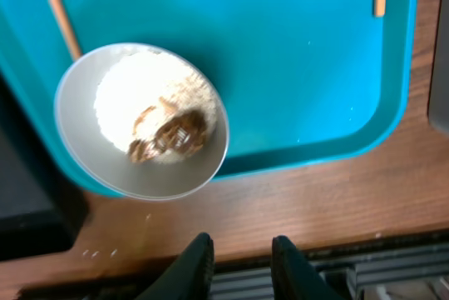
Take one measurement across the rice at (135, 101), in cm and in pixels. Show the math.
Real size ≈ 9.3 cm
Opposite edges: (95, 110), (209, 86)
Apparent size = √((209 − 95)² + (110 − 86)²) = 116 px
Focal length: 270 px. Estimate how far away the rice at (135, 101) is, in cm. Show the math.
Depth = focal length × real size / apparent size = 270 × 9.3 / 116 = 21.6 cm
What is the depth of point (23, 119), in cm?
21.9
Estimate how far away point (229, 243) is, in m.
0.308
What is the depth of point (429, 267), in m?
0.300
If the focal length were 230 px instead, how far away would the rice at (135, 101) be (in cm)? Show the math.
Depth = focal length × real size / apparent size = 230 × 9.3 / 116 = 18.4 cm
